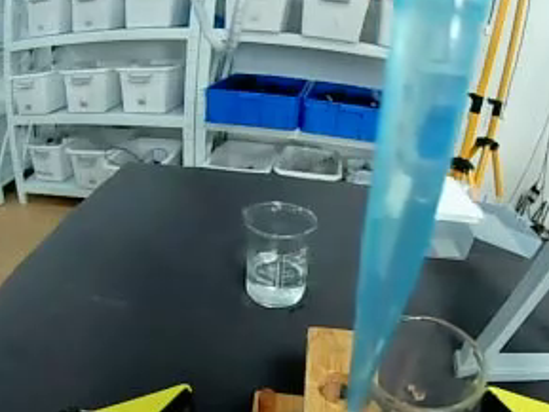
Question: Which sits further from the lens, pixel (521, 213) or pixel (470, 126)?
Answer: pixel (521, 213)

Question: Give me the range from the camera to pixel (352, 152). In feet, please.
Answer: around 7 feet

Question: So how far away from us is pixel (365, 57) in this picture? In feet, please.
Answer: around 7 feet

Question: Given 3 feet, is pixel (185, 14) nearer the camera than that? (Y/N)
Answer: N

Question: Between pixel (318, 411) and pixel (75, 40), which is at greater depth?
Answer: pixel (75, 40)

